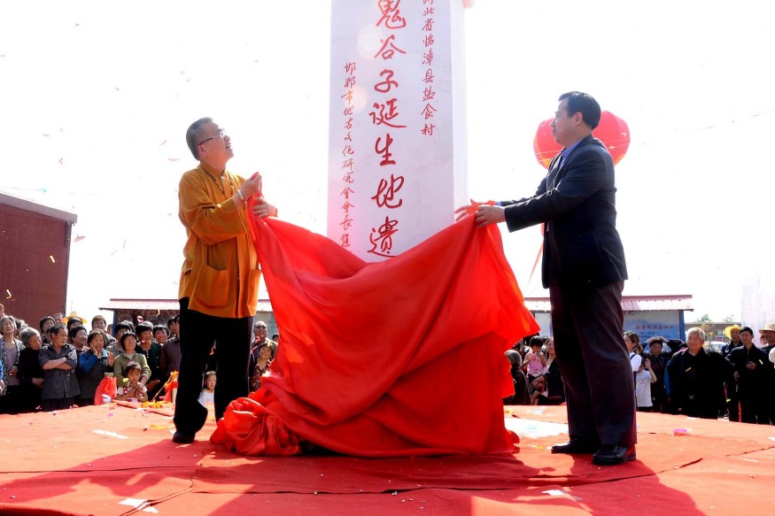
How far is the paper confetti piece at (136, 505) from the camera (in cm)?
175.9
